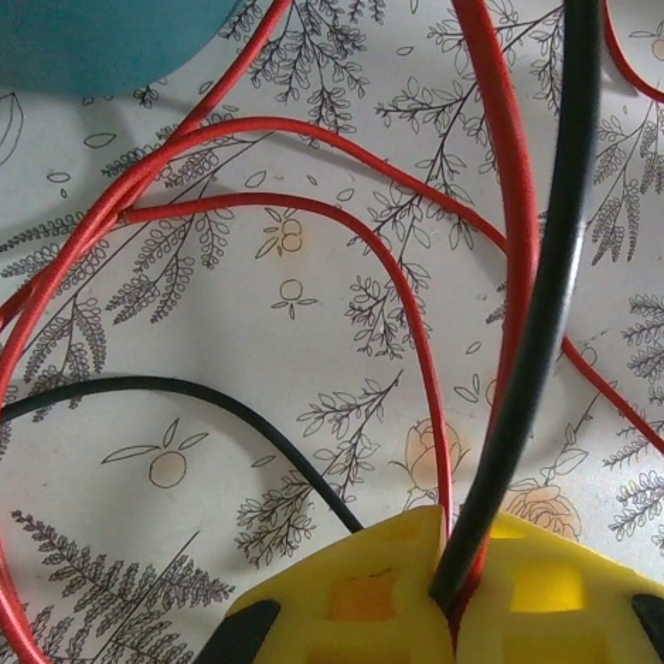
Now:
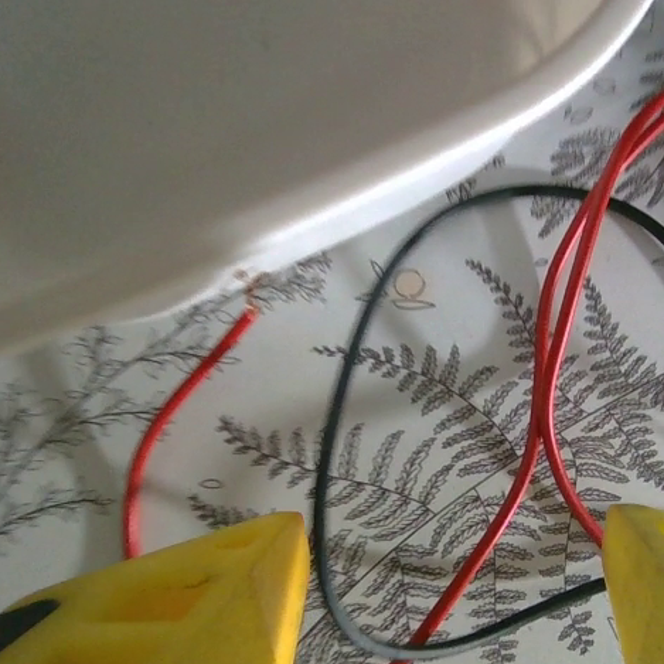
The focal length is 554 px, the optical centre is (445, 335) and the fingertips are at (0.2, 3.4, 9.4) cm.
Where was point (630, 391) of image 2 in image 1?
[134, 608]
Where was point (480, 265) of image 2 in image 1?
out of view
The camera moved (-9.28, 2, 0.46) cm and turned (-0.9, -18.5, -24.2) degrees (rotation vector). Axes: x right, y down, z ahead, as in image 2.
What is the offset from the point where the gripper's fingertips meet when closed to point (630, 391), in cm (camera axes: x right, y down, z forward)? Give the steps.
Match in image 1: (134, 608)
Lens distortion: small
Corrected for the turn = (134, 608) rotated by (0.9, 18.5, 24.2) degrees = (268, 466)
Disparity in x = 268 - 630 = -362 px
Pixels from centre = 268 - 445 = -177 px
Depth = (focal length × move right - pixels from centre × move ahead) / disparity = (554 × (-9.28) - (-177) × 0.46) / (-362) = (-5141.12 - (-81.42)) / (-362) = -5059.7 / (-362) = 14.0 cm
Right of the camera = (x - centre x) × depth / focal length = (630 - 445) × 14.0 / 554 = 4.7 cm
Down from the camera = (y - centre y) × depth / focal length = (391 - 335) × 14.0 / 554 = 1.4 cm
From the fingertips = (right, down, depth) - fingertips = (4.7, 1.4, 14.0) - (0.2, 3.4, 9.4) = (4.5, -2.0, 4.6) cm
Between the fingers? no
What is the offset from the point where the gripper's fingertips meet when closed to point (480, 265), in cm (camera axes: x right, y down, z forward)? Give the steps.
Match in image 1: out of view, so can't triangulate
Depth by eye ≈ 13.7 cm
Right of the camera = (x - centre x) × depth / focal length = (480 - 445) × 13.7 / 554 = 0.9 cm
Down from the camera = (y - centre y) × depth / focal length = (265 - 335) × 13.7 / 554 = -1.7 cm
From the fingertips = (right, down, depth) - fingertips = (0.9, -1.7, 13.7) - (0.2, 3.4, 9.4) = (0.7, -5.1, 4.3) cm
Between the fingers? no
